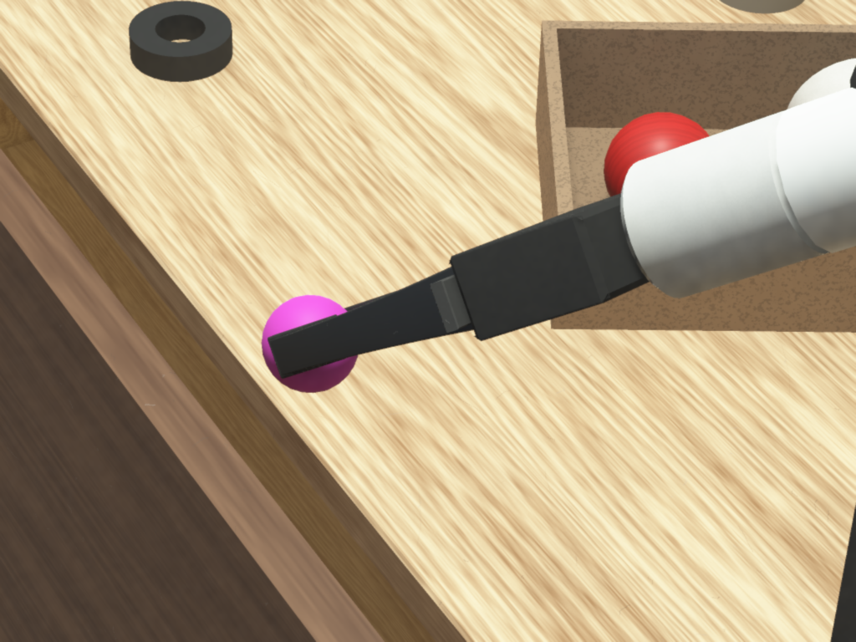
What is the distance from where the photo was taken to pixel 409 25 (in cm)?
161.7

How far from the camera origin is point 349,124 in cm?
152.9

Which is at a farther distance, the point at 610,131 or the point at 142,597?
the point at 610,131

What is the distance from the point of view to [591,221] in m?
0.878

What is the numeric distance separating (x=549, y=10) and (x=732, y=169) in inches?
30.75

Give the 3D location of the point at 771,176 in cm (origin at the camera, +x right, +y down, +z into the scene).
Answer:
(11.9, -5.0, 85.9)

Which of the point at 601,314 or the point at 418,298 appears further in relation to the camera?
the point at 601,314

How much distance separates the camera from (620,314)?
1.374 m

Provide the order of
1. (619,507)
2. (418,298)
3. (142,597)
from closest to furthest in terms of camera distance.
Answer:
(418,298) → (142,597) → (619,507)

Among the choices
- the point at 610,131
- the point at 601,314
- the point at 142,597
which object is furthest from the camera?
the point at 610,131

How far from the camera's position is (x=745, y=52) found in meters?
1.492

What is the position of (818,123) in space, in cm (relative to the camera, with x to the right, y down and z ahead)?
(13.5, -6.8, 85.3)

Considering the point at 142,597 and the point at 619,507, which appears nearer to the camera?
the point at 142,597

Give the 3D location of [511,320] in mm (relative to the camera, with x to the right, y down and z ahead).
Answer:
(30, 0, 894)

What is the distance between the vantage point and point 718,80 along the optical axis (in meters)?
1.505

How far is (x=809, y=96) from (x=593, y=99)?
0.144 meters

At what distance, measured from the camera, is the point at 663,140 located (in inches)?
55.37

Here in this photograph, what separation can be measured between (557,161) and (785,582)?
28.2cm

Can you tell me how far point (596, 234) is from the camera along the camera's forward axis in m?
0.879

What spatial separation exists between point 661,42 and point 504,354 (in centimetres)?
24.5

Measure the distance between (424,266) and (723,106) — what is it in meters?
0.230

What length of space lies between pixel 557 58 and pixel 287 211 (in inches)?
7.17

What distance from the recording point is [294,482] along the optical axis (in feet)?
7.517
